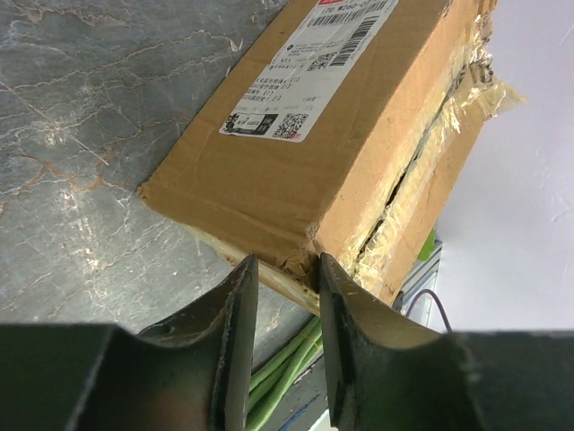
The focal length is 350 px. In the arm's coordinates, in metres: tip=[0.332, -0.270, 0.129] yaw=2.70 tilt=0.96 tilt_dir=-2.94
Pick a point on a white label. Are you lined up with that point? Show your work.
White label: pixel (282, 105)
Spot straight below the gripper: (287, 262)
Offset right in the image ≈ 0.050 m
Offset up in the image ≈ 0.061 m
Image right, in the arm's axes = (cos(yaw), sin(yaw)) = (cos(2.70), sin(2.70)) = (-0.904, 0.427)
Image up, in the arm's axes = (-sin(yaw), cos(yaw)) = (-0.427, -0.904)
Move = offset right × image right + offset up × image up = 0.050 × (-0.904, 0.427) + 0.061 × (-0.427, -0.904) = (-0.071, -0.034) m
New position = tip + move = (0.332, -0.270) + (-0.071, -0.034) = (0.261, -0.304) m
Distance to move = √((-0.071)² + (-0.034)²) = 0.079 m
Lined up (within 0.02 m)? 0.079 ≥ 0.02, so no
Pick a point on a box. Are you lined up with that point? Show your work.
Box: pixel (329, 145)
Spot straight below the gripper: (287, 262)
Offset right in the image ≈ 0.032 m
Offset up in the image ≈ 0.045 m
Image right, in the arm's axes = (cos(yaw), sin(yaw)) = (cos(2.70), sin(2.70)) = (-0.904, 0.427)
Image up, in the arm's axes = (-sin(yaw), cos(yaw)) = (-0.427, -0.904)
Move = offset right × image right + offset up × image up = 0.032 × (-0.904, 0.427) + 0.045 × (-0.427, -0.904) = (-0.048, -0.027) m
New position = tip + move = (0.332, -0.270) + (-0.048, -0.027) = (0.284, -0.297) m
Distance to move = √((-0.048)² + (-0.027)²) = 0.055 m
Lined up (within 0.02 m)? 0.055 ≥ 0.02, so no
